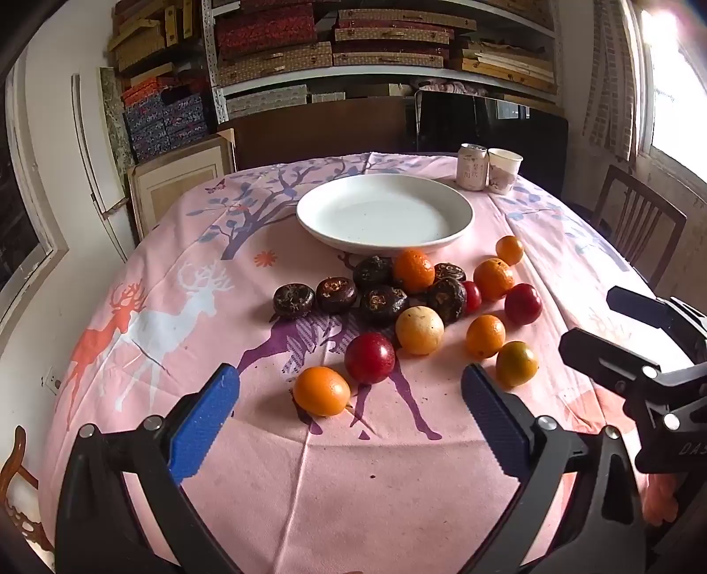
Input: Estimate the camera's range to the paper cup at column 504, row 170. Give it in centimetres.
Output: 43.0 centimetres
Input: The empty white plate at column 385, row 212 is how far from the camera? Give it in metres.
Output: 0.408 metres
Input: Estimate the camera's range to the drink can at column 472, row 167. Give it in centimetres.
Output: 45.2 centimetres
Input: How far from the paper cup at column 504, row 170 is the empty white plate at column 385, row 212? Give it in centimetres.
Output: 27.2 centimetres
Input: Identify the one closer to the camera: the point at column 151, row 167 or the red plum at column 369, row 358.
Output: the red plum at column 369, row 358
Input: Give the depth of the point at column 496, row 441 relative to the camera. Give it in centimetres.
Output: 7.3 centimetres
